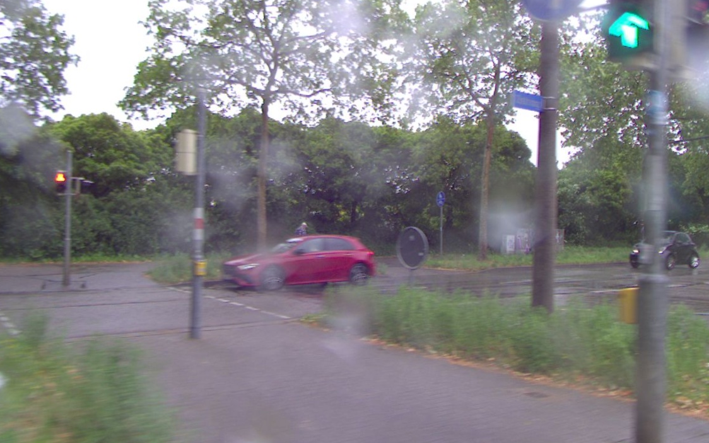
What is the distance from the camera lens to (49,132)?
2286 centimetres

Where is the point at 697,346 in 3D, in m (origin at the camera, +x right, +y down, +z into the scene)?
(3.73, 1.31, 6.96)

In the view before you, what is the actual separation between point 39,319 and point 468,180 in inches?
1111

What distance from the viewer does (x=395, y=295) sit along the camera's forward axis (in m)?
9.62

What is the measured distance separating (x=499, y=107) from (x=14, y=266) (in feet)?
61.6

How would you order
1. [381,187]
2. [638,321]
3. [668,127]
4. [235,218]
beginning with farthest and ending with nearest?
[668,127]
[381,187]
[235,218]
[638,321]

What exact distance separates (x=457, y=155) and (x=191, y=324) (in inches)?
953

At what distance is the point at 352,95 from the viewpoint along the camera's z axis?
21964mm

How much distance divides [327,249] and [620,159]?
79.9 feet

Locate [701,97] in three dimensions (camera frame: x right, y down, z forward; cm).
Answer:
(1685, -580, 3114)

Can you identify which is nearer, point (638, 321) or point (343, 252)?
point (638, 321)

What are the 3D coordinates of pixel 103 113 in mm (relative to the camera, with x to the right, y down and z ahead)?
(-10365, -4288, 25054)

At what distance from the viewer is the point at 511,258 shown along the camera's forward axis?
25.2 meters

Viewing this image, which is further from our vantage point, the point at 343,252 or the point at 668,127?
the point at 668,127

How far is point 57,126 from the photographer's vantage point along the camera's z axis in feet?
78.6

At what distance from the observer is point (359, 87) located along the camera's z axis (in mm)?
21699

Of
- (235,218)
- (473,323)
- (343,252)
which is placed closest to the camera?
(473,323)

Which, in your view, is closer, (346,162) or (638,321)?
(638,321)

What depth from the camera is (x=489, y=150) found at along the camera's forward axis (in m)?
31.6

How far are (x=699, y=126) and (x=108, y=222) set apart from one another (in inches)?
1226

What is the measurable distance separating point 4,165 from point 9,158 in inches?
176

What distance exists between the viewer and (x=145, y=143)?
1040 inches

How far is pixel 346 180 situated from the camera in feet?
93.4
